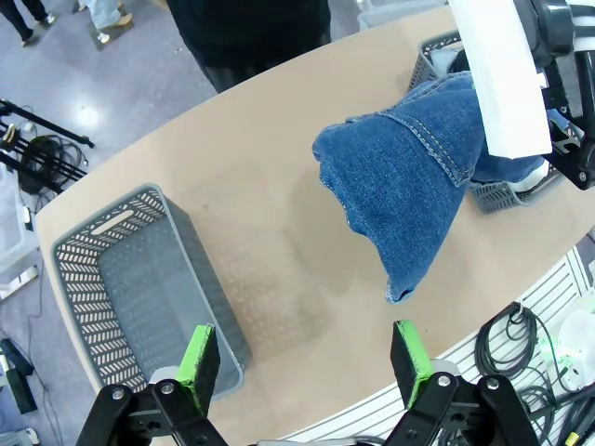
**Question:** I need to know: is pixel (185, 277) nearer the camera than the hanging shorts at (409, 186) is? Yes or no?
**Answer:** No

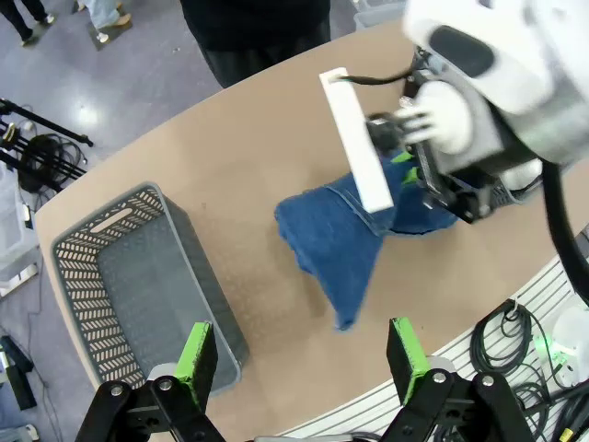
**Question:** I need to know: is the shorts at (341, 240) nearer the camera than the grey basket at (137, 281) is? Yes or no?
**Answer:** Yes

